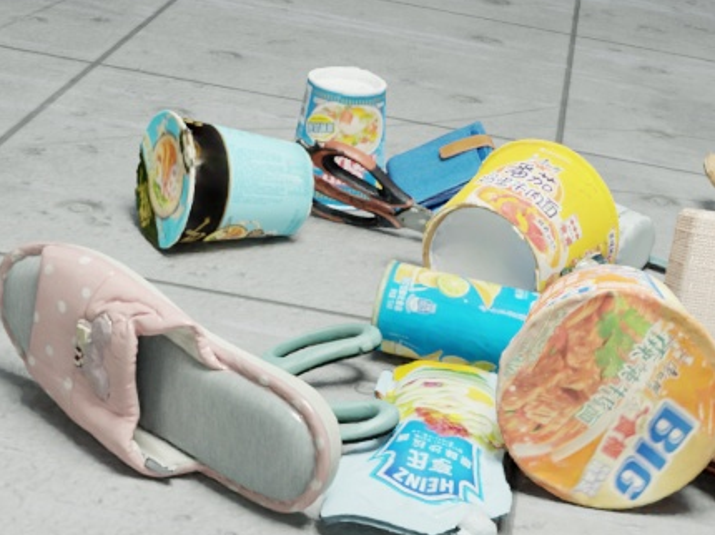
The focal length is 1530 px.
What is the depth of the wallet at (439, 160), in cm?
141.3
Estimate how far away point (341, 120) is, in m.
1.341
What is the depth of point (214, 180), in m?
1.199
